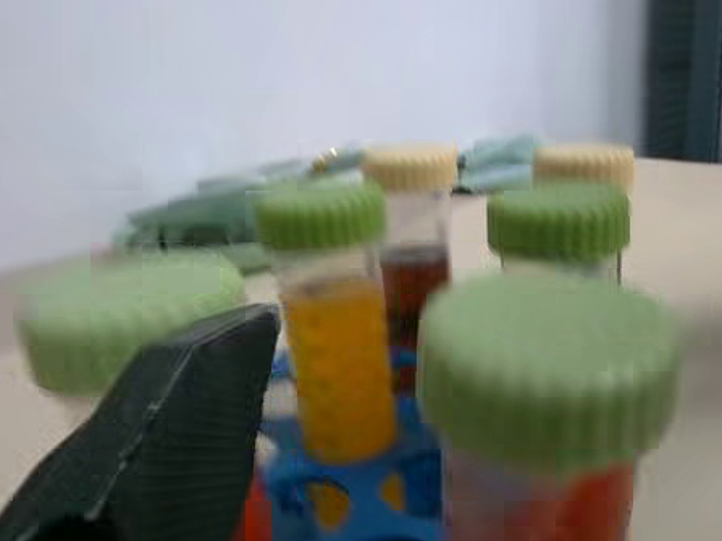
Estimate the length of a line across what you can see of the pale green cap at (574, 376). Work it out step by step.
Physical size ≈ 3.5 cm
Opposite edges: (418, 357), (675, 389)
Size in pixels = sqrt((675 - 418)^2 + (389 - 357)^2) = 259 px
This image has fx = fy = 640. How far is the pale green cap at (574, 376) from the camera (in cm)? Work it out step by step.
Distance from the camera = focal length * physical size / size in pixels = 640 * 3.5 / 259 = 8.6 cm
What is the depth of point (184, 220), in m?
0.511
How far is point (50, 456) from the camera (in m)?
0.063
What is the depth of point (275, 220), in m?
0.164
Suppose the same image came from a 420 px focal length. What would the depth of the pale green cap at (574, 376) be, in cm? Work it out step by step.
Distance from the camera = focal length * physical size / size in pixels = 420 * 3.5 / 259 = 5.7 cm
